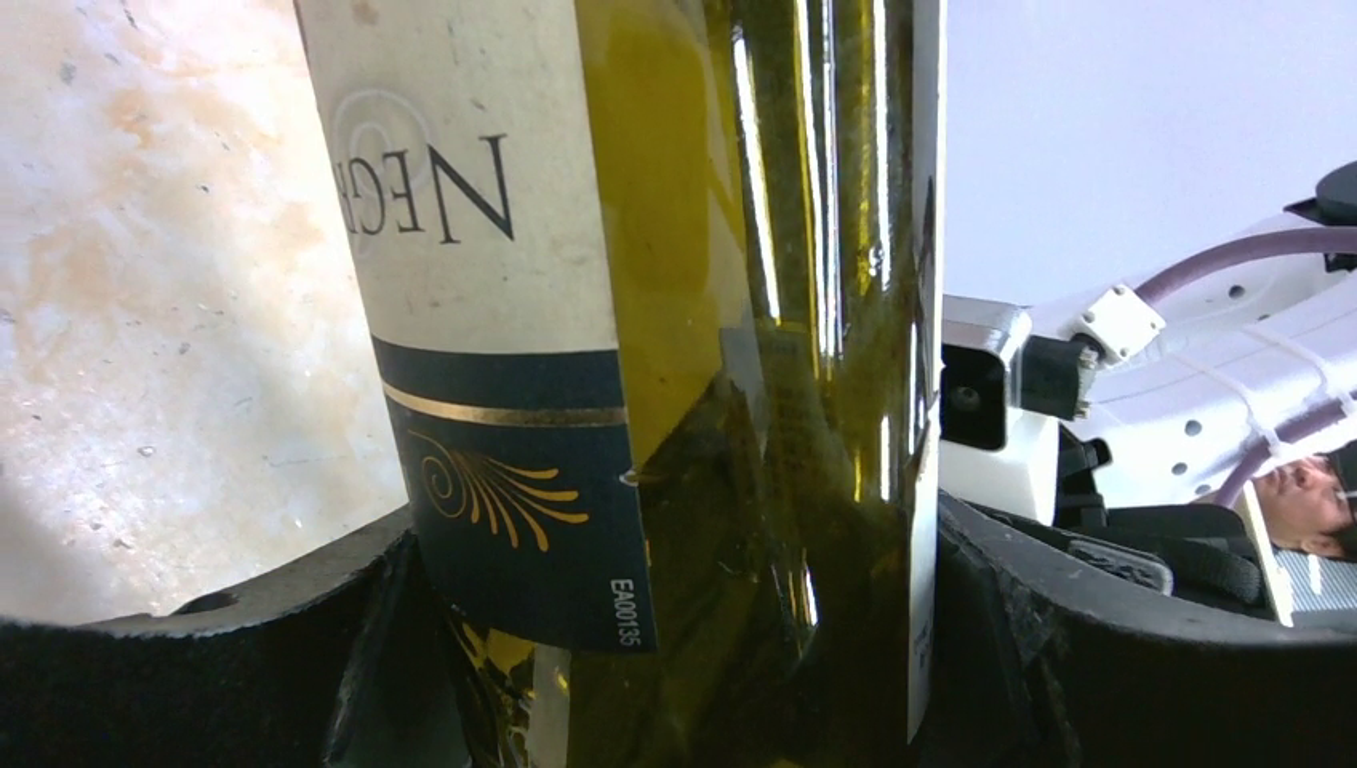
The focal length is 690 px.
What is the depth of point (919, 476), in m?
0.079
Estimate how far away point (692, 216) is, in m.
0.061
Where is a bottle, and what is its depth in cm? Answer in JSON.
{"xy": [637, 183], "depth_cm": 6.0}
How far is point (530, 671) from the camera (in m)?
0.077
